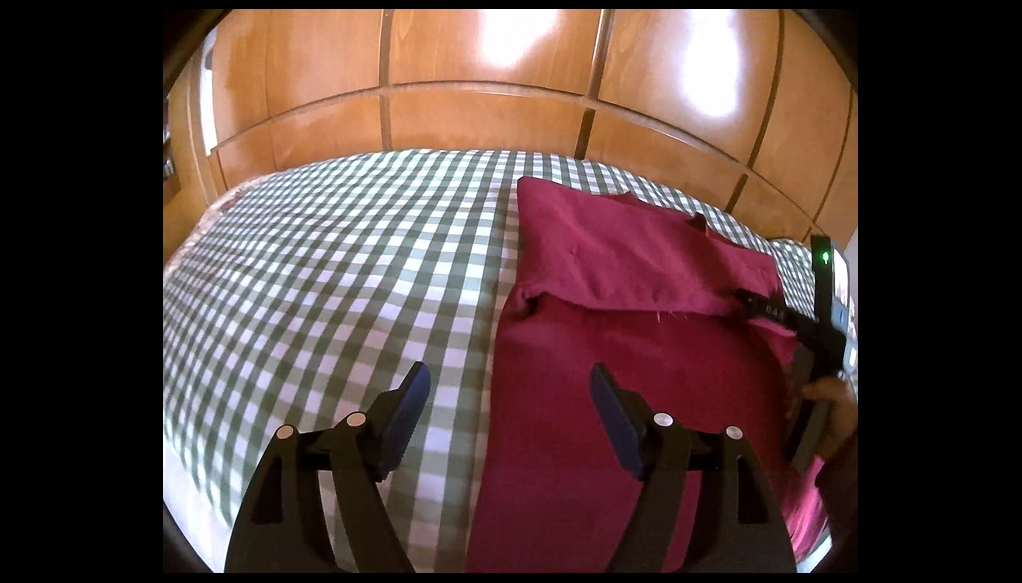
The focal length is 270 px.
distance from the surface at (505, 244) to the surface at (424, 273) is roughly 8.6 centimetres
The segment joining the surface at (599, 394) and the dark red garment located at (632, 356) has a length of 9.1 centimetres.
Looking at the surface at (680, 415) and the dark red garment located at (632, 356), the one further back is the dark red garment located at (632, 356).
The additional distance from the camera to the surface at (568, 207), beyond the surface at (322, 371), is 11.9 centimetres.
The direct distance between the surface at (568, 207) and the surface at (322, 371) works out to 27.1 centimetres.
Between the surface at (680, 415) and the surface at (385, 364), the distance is 20.4 centimetres.
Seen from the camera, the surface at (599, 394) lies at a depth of 10.0 centimetres.
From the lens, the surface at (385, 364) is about 16.4 centimetres away.
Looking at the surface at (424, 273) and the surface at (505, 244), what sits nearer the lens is the surface at (424, 273).
